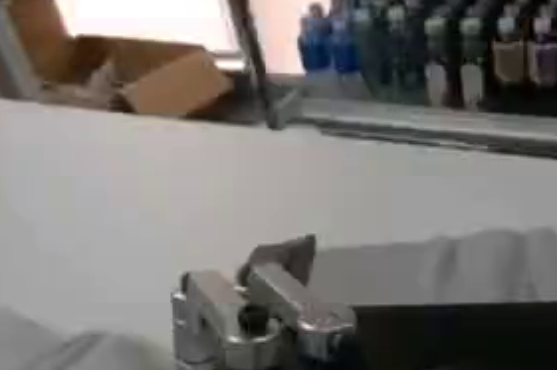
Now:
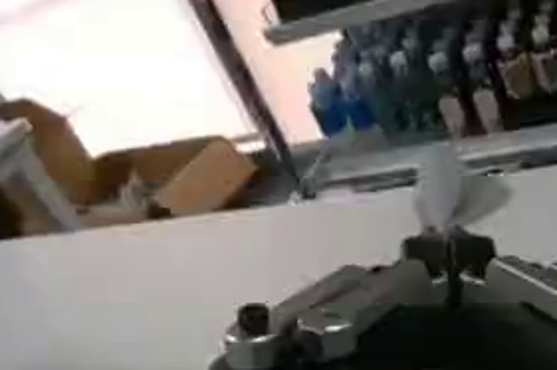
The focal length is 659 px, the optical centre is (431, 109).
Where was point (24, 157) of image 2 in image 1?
out of view
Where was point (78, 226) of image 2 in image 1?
[39, 99]
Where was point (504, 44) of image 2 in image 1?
[504, 26]
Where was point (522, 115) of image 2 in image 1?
[505, 100]
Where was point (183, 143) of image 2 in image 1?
[163, 45]
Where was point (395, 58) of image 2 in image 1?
[393, 12]
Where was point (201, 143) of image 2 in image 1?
[181, 49]
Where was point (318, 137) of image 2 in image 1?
[298, 72]
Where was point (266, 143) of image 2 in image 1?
[246, 65]
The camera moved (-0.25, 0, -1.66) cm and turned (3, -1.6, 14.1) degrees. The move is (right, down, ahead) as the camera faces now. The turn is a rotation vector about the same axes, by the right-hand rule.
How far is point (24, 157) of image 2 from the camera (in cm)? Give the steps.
Match in image 1: out of view, so can't triangulate
Depth ~ 122.1 cm
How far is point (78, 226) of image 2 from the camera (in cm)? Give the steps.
Match in image 1: (39, 99)
Lens distortion: small
With the camera's turn undone = (39, 99) rotated by (-3, 1.6, -14.1) degrees = (75, 226)
Parallax in x = 75 - 78 = -3 px, too small to triangulate
Depth ~ 128.3 cm
